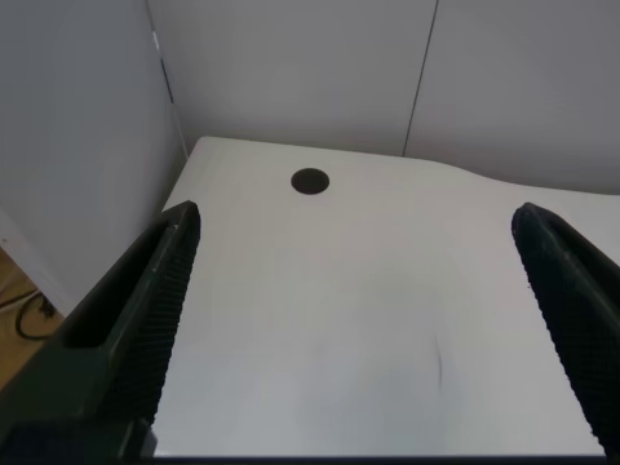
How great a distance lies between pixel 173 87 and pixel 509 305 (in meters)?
0.60

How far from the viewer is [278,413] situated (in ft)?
1.41

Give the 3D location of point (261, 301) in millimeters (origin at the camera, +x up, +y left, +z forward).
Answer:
(-85, 59, 514)

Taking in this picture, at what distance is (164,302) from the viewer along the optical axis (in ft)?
0.30

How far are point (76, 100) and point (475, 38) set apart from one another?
500 millimetres

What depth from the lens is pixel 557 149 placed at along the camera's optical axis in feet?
2.17

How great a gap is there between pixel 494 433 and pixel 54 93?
1.766 ft

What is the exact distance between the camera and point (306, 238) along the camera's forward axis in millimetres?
579

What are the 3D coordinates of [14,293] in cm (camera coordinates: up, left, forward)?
(-19.9, 95.6, 137.4)

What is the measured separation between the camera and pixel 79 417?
0.205 ft

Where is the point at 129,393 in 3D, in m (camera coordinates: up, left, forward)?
(-0.029, 0.032, 0.076)

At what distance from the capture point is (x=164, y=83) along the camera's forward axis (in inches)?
26.07

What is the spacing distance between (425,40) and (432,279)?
1.087ft

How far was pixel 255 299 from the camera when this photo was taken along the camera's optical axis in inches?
20.35

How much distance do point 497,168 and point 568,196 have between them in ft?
0.41

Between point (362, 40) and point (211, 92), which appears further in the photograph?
point (211, 92)

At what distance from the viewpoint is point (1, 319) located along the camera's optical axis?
131.3 centimetres

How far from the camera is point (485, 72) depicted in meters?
0.59

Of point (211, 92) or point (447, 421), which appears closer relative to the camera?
point (447, 421)

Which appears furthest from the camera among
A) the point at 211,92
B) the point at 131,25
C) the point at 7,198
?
the point at 211,92

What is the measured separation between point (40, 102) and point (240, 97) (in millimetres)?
355

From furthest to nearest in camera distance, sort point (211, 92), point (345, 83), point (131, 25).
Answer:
1. point (211, 92)
2. point (345, 83)
3. point (131, 25)

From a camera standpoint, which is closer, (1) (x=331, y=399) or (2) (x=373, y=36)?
(1) (x=331, y=399)
